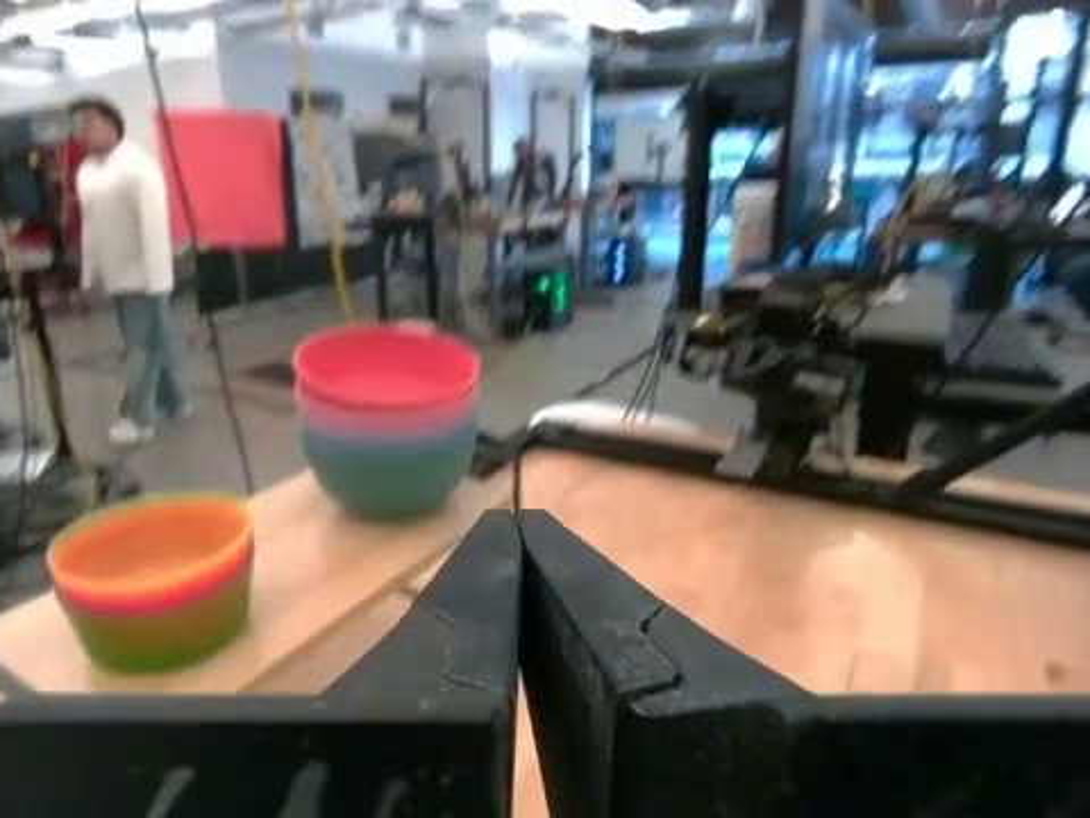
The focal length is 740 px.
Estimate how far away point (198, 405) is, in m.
4.435
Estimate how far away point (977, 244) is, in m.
2.955
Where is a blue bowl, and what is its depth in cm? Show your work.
Pixel: (391, 478)
Edge pixels: (315, 473), (469, 467)
Size in the image = √((469 − 315)² + (473 − 467)²) = 154 px
Actual size ≈ 12.4 cm
Distance from the camera = focal length × actual size ÷ size in the image = 740 × 12.4 ÷ 154 = 59.6 cm
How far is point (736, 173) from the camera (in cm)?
141.4
